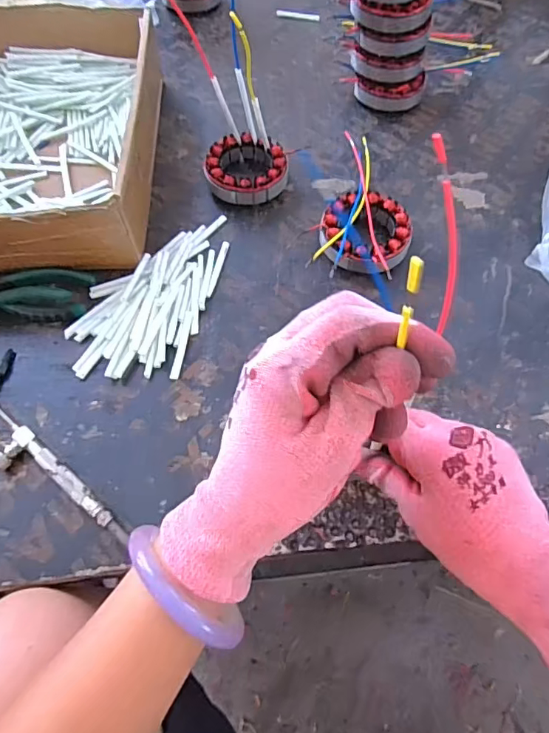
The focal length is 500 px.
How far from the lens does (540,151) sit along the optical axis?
538 mm

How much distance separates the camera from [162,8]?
2.217ft

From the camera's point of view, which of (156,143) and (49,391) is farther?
(156,143)

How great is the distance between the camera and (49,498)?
0.39 m

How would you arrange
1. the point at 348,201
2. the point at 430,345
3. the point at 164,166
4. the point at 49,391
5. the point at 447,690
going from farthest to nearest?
the point at 447,690
the point at 164,166
the point at 348,201
the point at 49,391
the point at 430,345

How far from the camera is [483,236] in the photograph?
490mm

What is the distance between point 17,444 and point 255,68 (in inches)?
20.87

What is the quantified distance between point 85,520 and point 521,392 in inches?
13.98

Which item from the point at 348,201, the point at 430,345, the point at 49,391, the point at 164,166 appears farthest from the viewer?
the point at 164,166

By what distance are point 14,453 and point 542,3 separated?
89.8 cm

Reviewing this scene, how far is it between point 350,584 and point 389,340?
2.570ft

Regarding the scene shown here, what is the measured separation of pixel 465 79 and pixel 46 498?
662 mm

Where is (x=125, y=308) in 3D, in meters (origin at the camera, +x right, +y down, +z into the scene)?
(-0.130, -0.054, 0.448)

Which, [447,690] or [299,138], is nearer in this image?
[299,138]

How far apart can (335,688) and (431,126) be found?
32.81 inches

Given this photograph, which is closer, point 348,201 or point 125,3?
point 348,201

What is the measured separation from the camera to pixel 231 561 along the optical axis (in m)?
0.23

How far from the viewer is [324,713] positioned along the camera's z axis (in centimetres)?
82.5

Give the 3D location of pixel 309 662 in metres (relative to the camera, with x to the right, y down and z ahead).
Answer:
(0.060, 0.457, 0.848)

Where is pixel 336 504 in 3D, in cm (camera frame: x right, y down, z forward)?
(4.8, 10.0, 38.6)

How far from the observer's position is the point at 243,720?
2.689ft

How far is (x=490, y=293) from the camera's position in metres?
0.46

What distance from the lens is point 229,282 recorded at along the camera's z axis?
1.544 ft
